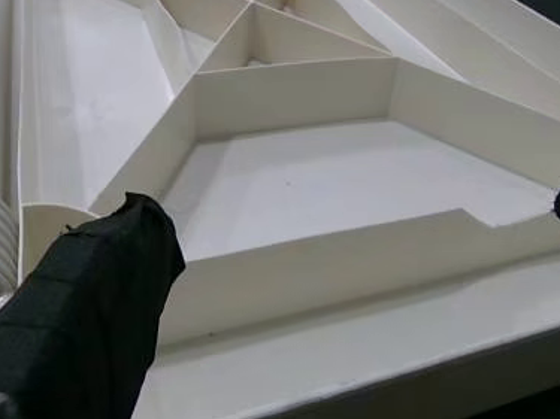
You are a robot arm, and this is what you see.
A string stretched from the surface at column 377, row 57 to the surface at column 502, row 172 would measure 3 inches.
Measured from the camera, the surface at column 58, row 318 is 3 inches away.
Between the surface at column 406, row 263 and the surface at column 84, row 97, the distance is 7 inches.
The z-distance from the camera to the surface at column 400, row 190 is 10 inches.
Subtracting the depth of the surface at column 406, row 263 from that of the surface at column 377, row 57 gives 4 inches.
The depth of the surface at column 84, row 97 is 11 inches.
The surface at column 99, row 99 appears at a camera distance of 11 inches.
